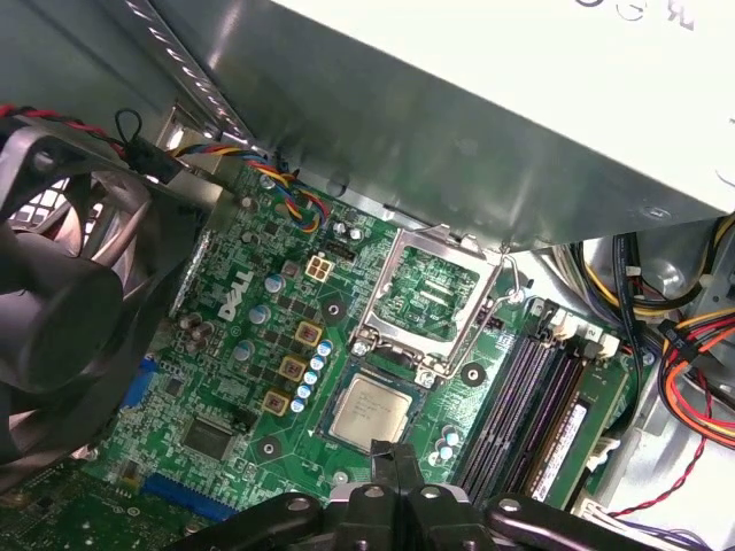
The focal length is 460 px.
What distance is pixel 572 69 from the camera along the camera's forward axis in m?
0.081

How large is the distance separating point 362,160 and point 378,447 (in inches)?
4.00

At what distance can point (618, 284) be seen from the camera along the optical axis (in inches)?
8.25

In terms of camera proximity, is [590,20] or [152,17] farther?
[152,17]

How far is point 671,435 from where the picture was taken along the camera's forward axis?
240mm

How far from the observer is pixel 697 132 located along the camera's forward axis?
8.1cm

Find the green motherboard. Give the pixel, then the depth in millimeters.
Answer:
(236,346), 214 millimeters

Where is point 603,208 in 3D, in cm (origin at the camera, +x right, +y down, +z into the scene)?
(5.5, -1.7, 10.5)

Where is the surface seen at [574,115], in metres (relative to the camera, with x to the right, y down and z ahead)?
(0.037, -0.030, 0.081)

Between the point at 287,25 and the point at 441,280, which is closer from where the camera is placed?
the point at 287,25

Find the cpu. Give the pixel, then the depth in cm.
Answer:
(370,411), 21.6 cm

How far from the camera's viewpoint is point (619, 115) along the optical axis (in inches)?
3.18

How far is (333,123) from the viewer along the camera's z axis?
136 millimetres

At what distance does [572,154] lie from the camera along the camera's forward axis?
0.087 metres

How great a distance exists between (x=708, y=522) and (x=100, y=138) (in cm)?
31.8

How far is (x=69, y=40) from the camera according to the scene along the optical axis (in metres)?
0.119

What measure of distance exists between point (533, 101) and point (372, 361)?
0.161 m

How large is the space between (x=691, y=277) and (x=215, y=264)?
24.4 centimetres

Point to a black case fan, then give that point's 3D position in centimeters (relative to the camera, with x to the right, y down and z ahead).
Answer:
[69, 288], at (-7.6, 0.2, 11.4)

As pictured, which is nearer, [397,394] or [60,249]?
[60,249]
